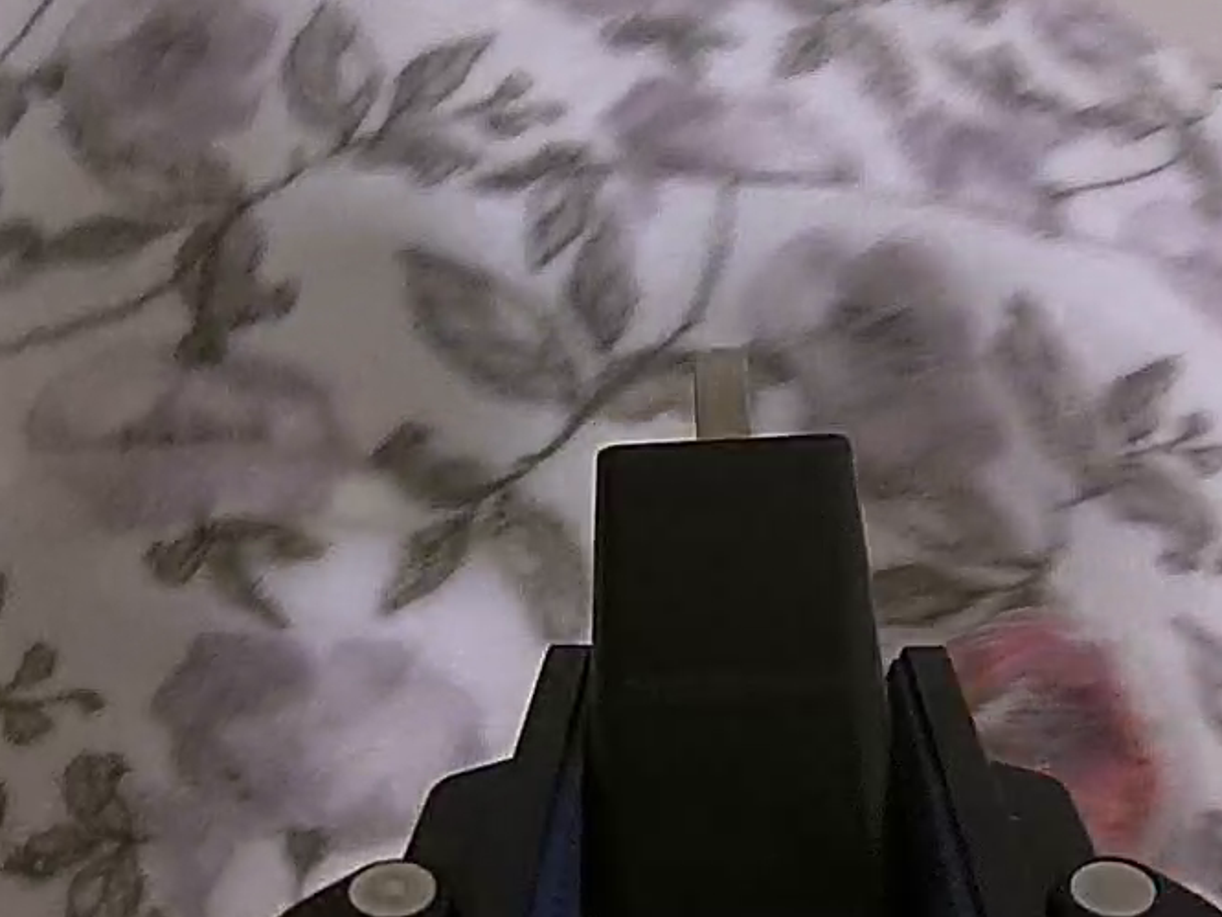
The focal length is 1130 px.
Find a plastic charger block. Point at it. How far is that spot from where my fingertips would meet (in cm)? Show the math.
Where the fingertips would meet: pixel (733, 688), depth ≈ 13.1 cm
Plastic charger block: pixel (721, 712), depth ≈ 10.2 cm
Ahead = object depth − fingertip depth = 10.2 − 13.1 = -2.9 cm
Right of the fingertips ≈ -0.1 cm
Down from the fingertips ≈ -0.5 cm
Distance = √(ahead² + right² + down²) = √((-2.9)² + (-0.1)² + (-0.5)²) = 2.9 cm
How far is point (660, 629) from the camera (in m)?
0.105
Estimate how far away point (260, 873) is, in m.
0.192
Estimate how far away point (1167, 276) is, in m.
0.322
